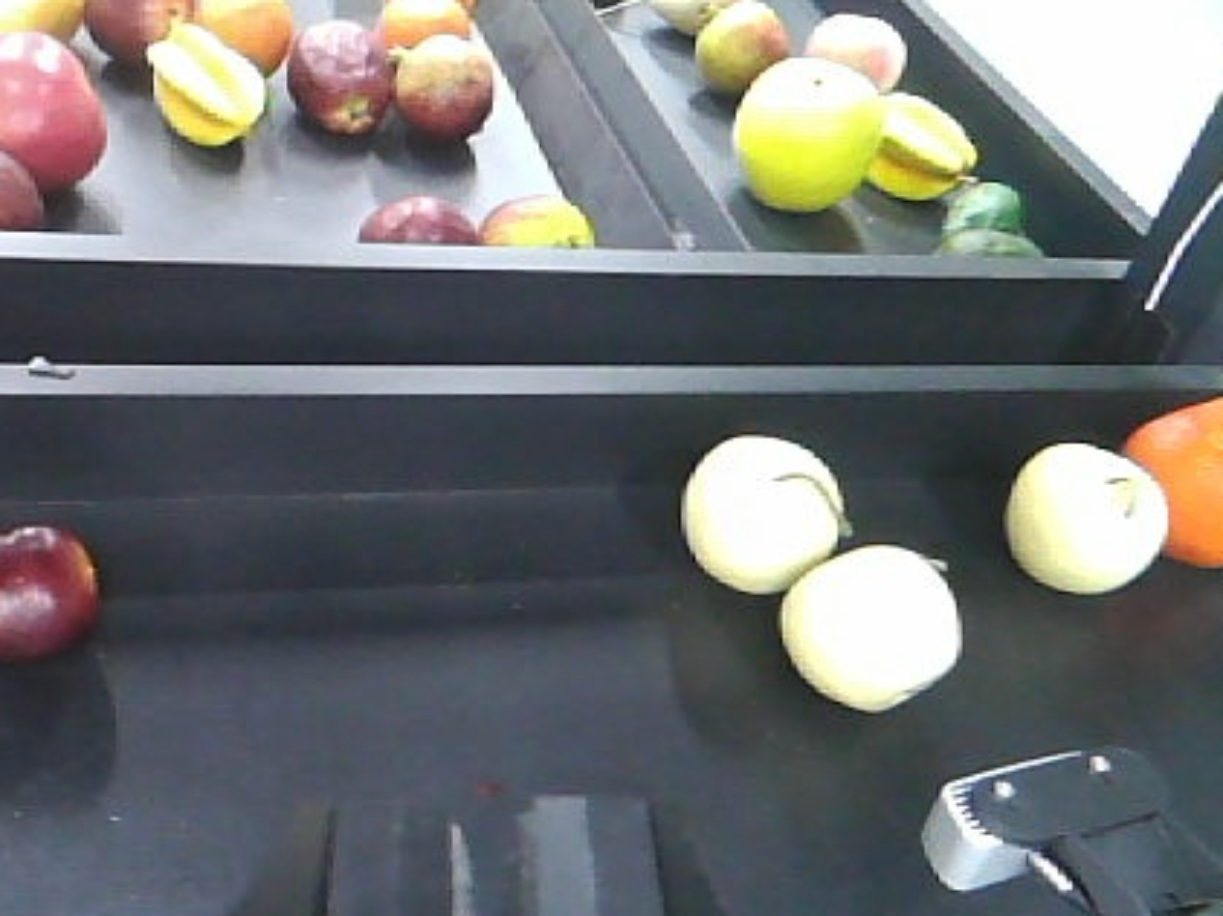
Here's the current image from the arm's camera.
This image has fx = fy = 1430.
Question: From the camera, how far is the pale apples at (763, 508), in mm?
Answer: around 711 millimetres

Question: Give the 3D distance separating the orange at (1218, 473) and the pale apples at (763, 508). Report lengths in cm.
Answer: around 27.1 centimetres

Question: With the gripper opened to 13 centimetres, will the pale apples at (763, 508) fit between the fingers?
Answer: yep

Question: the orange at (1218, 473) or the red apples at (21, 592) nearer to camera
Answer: the red apples

